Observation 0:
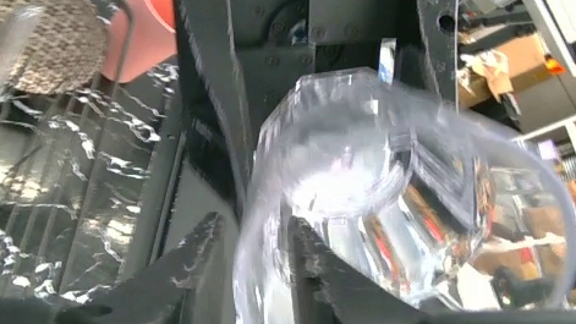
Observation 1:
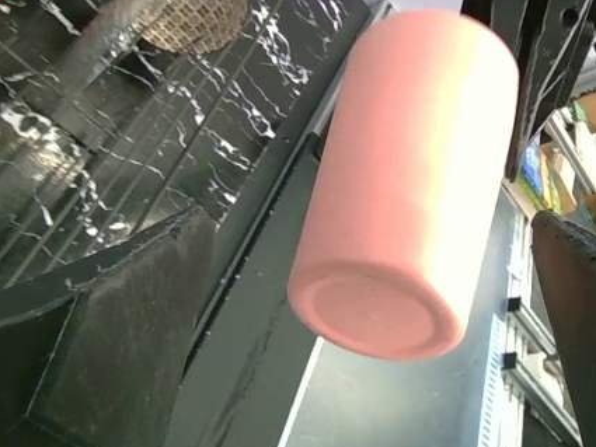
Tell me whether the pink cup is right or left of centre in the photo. Right
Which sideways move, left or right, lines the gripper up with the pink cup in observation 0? Left
